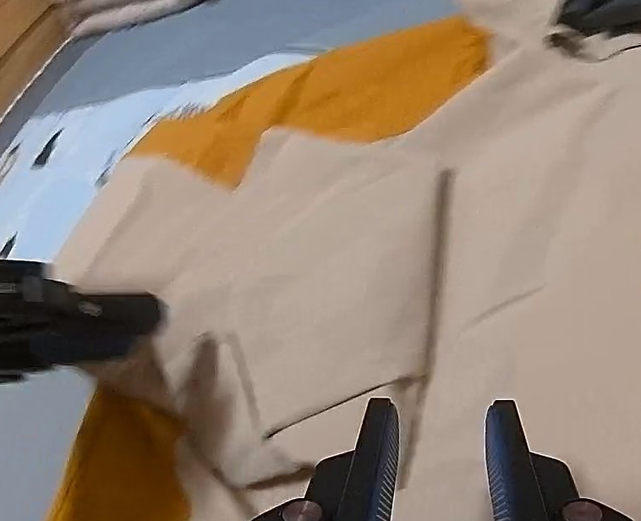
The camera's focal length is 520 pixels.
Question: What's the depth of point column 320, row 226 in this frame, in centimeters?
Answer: 30.1 cm

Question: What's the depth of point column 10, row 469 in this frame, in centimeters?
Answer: 34.6 cm

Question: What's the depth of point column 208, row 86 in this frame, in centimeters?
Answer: 51.5 cm

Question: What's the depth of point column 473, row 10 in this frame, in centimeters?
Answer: 31.6 cm

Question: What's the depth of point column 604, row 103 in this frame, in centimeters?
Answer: 25.9 cm

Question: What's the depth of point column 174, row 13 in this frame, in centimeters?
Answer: 74.0 cm

